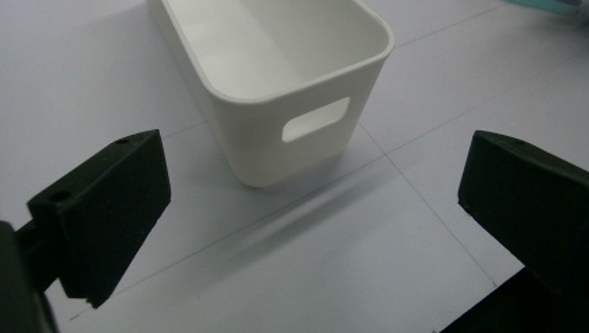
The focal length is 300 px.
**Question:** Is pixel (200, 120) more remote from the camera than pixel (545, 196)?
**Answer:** yes

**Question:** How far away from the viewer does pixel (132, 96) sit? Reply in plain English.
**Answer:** Somewhere near 9.7in.

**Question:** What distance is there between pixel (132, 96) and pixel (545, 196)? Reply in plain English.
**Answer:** The distance is about 10.6in.

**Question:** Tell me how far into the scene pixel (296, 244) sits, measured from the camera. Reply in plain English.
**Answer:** It's about 7.4in away.

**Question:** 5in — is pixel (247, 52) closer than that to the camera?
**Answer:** no

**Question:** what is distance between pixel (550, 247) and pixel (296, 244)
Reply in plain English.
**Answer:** approx 5.6in

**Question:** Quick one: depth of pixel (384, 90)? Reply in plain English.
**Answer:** Approximately 10.2in.

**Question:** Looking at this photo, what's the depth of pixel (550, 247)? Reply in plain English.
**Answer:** The depth is 2.4in.

